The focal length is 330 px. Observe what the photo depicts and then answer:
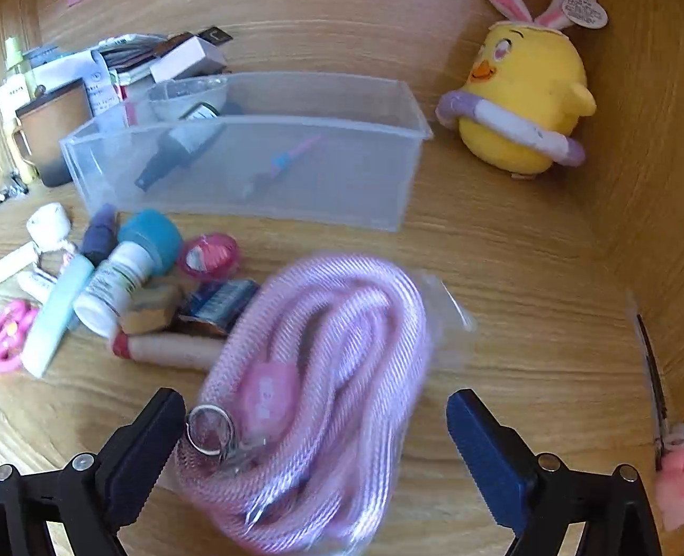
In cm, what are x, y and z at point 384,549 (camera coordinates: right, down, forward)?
(1.8, 9.7, 8.8)

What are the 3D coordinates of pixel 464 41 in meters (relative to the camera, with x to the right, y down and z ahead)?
(0.159, -0.298, 0.310)

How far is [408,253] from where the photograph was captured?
0.20 meters

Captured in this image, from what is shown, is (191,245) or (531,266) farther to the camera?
(531,266)

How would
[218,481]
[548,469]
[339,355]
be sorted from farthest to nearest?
1. [339,355]
2. [218,481]
3. [548,469]

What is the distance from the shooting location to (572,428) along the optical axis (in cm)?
12.4

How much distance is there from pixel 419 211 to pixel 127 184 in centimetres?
21.7

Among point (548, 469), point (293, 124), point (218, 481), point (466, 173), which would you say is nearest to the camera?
point (548, 469)

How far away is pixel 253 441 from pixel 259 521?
2.8cm

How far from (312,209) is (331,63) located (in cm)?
27.3

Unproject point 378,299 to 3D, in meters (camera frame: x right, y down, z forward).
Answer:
(0.014, 0.008, 0.124)

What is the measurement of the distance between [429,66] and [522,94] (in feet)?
0.54

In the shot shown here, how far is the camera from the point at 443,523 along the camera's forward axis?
0.312 ft

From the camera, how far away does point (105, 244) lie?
0.16m

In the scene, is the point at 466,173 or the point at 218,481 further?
the point at 466,173

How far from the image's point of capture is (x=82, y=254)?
0.15 m

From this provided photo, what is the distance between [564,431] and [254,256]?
0.653ft

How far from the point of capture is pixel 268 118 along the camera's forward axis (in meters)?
0.16

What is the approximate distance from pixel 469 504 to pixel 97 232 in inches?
9.86

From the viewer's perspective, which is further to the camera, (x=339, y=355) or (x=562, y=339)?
(x=562, y=339)

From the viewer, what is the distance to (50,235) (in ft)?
0.60

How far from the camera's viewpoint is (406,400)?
0.10 meters

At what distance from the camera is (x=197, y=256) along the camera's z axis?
0.562 feet
